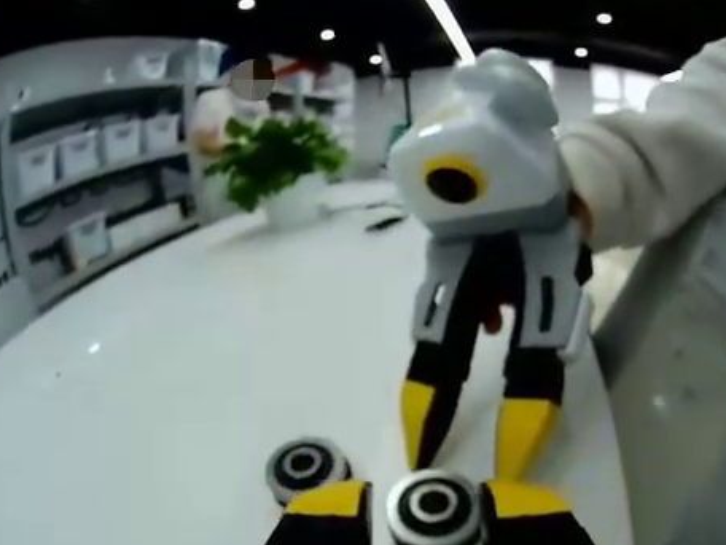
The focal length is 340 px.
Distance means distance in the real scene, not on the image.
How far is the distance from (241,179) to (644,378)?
825mm

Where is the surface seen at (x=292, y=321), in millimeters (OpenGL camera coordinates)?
(-73, -47, -337)

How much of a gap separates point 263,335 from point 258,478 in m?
0.171

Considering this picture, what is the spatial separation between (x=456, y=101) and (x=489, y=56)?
27 millimetres

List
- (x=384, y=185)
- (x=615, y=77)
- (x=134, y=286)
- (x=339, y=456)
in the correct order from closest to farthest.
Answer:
1. (x=339, y=456)
2. (x=134, y=286)
3. (x=384, y=185)
4. (x=615, y=77)

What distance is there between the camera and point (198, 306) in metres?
0.423

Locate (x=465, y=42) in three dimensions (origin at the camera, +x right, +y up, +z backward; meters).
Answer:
(1.202, 3.217, -3.707)

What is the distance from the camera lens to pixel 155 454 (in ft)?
0.576

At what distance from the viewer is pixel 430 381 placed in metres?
0.155

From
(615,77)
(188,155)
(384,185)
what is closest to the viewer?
(384,185)

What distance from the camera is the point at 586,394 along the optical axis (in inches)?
6.85

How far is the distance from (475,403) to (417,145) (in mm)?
153

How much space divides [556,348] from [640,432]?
13.6 centimetres

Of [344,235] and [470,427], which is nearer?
[470,427]

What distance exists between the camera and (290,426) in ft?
0.636

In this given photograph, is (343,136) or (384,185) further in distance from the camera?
(343,136)

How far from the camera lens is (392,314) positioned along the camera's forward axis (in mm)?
319

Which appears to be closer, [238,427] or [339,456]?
[339,456]

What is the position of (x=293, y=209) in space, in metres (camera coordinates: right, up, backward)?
(-0.173, 0.158, -0.822)

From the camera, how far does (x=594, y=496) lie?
0.350 feet

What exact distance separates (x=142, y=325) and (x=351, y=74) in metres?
4.973

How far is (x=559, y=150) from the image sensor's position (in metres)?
0.138

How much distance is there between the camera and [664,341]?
17.0cm
